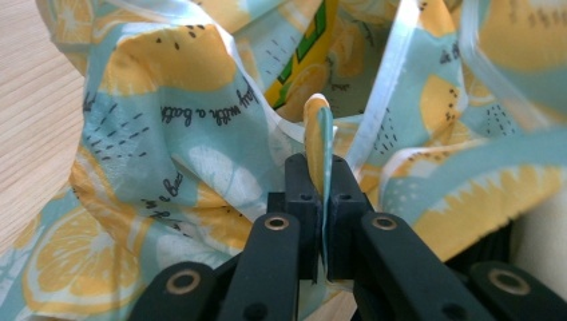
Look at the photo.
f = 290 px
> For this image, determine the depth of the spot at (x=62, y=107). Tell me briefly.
About 18.7 cm.
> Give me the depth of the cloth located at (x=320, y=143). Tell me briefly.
About 9.6 cm from the camera.
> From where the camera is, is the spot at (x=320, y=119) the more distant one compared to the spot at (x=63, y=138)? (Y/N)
N
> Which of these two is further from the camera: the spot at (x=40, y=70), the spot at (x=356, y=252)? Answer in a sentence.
The spot at (x=40, y=70) sits farther back.
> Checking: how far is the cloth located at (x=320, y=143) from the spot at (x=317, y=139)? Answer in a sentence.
My estimate is 0.2 cm.
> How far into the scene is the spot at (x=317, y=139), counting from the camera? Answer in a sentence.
The camera is 9.7 cm from the spot at (x=317, y=139).
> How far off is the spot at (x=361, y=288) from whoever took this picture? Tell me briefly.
Roughly 7.5 cm.
